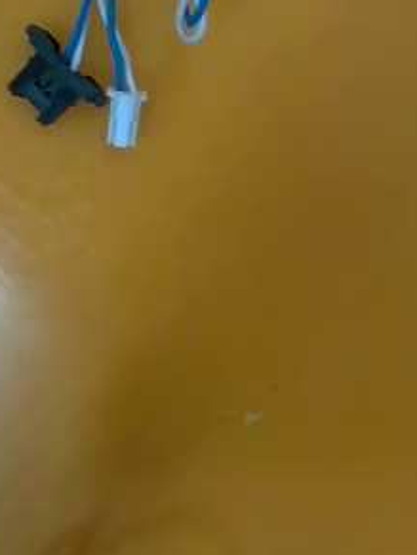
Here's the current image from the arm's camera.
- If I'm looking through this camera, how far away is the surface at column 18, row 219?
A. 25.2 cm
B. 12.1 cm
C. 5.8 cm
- B.
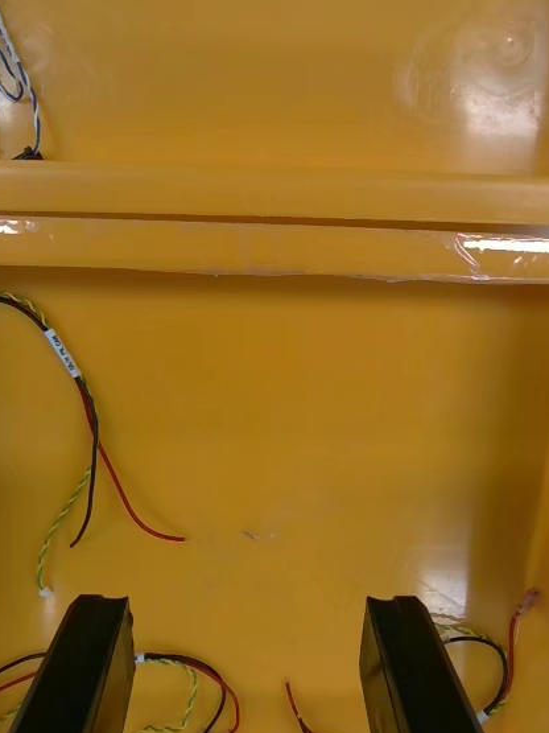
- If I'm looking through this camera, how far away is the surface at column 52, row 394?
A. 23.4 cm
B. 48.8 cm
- A.
